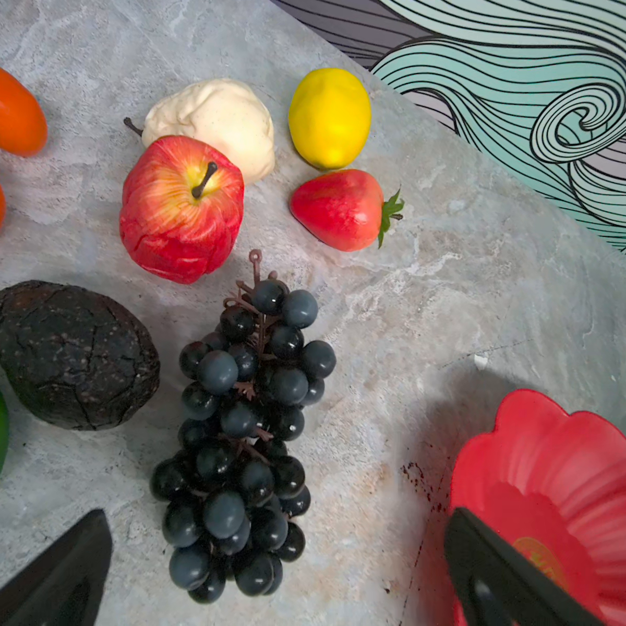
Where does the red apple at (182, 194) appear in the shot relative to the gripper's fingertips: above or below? Above
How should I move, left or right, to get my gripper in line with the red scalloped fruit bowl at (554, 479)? Right
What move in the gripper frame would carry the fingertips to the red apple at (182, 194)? Left by 47 mm; up by 62 mm; forward by 118 mm
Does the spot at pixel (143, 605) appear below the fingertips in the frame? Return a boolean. True
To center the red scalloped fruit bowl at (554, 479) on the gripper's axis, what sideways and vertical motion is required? Right by 231 mm; down by 156 mm
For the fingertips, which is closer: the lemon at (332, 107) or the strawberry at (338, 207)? The strawberry
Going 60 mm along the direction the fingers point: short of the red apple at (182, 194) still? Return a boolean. True
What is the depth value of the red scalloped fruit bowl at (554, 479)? Approximately 293 mm
